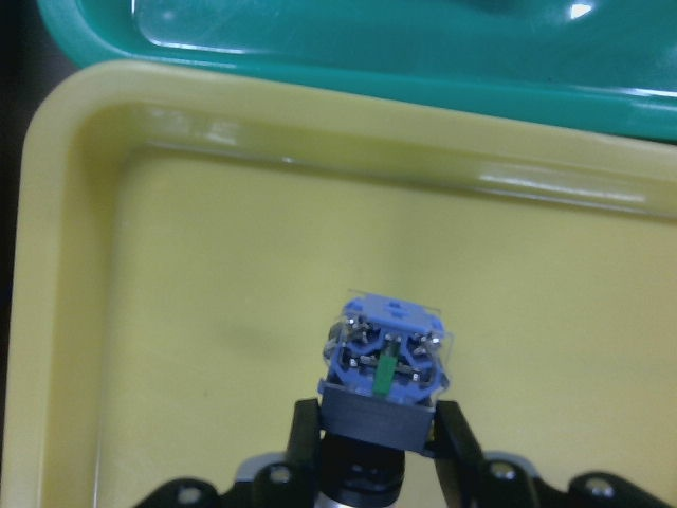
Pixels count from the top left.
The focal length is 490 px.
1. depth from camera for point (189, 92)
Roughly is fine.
6 in
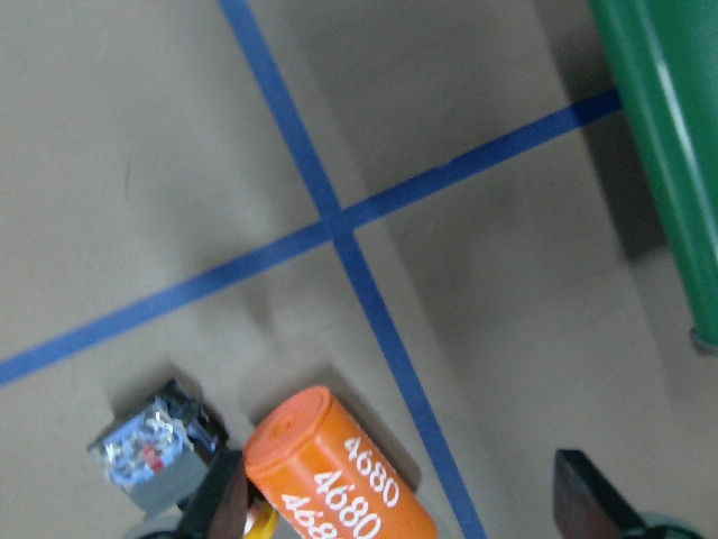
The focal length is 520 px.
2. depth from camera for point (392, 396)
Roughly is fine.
9 in
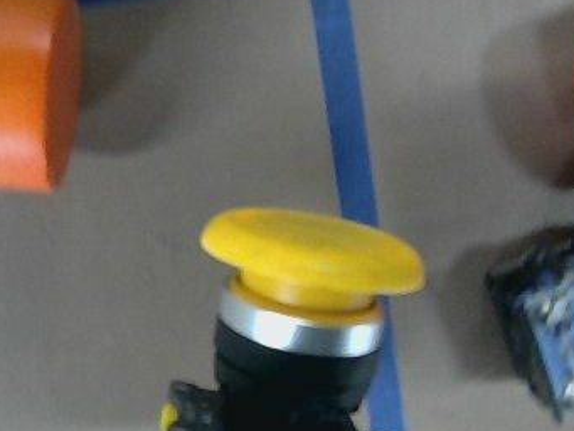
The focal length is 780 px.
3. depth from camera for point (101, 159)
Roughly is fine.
8 in
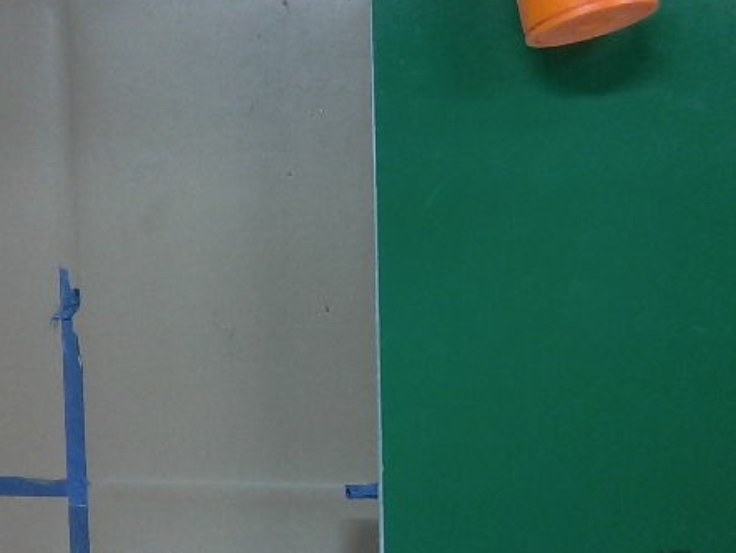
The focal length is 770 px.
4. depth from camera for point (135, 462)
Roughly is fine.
15 in
